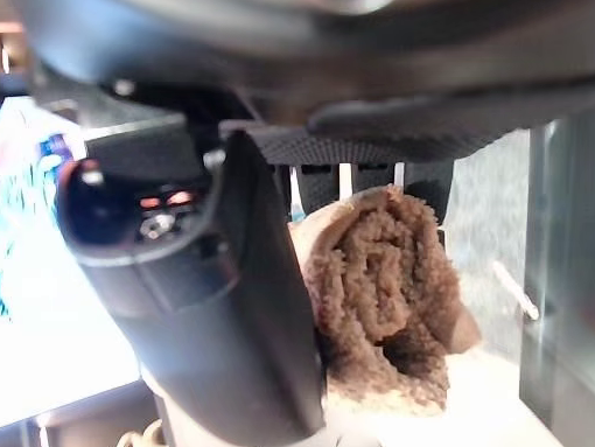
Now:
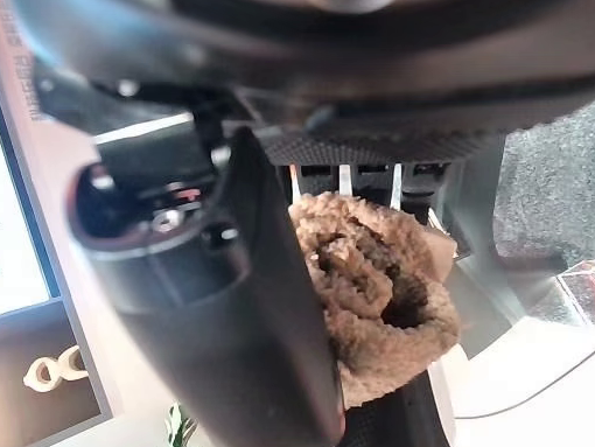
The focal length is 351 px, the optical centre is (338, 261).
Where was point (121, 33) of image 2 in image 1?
on the gripper
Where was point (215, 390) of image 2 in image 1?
on the gripper
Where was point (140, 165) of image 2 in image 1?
on the gripper
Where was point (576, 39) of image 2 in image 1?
on the gripper
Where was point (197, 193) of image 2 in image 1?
moved
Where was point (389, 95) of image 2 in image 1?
on the gripper
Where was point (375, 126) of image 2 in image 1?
on the gripper
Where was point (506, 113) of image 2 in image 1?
on the gripper
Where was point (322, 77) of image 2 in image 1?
on the gripper
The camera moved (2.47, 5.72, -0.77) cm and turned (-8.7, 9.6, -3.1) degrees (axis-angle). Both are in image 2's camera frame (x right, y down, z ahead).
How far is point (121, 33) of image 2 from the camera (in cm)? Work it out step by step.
Same point in image 1: it moves with the camera, so can't triangulate
Estimated depth ≈ 4.8 cm
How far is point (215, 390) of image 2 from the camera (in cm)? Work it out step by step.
Same point in image 1: it moves with the camera, so can't triangulate
Estimated depth ≈ 8.2 cm
